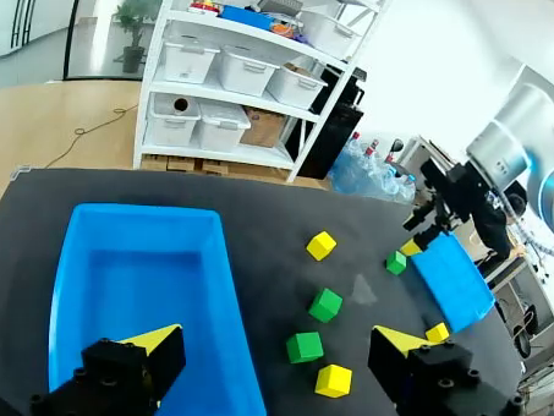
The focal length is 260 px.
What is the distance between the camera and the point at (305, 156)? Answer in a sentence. Measured from the camera, the point at (305, 156) is 1851 mm away.
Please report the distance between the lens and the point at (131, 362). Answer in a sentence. As far as I can tell, the point at (131, 362) is 57 mm from the camera.
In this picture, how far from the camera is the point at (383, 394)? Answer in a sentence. From where the picture was taken, the point at (383, 394) is about 262 mm away.
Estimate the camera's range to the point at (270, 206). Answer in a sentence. The scene depth at the point at (270, 206) is 457 mm.
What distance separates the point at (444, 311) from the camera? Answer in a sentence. The range from the camera to the point at (444, 311) is 429 mm.
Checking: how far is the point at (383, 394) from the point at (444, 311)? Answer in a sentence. Going straight from the point at (383, 394) to the point at (444, 311) covers 271 mm.
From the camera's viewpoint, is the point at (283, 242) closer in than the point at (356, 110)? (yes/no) Yes
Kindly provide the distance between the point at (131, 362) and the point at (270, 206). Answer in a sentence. The estimated distance from the point at (270, 206) to the point at (131, 362) is 405 mm.
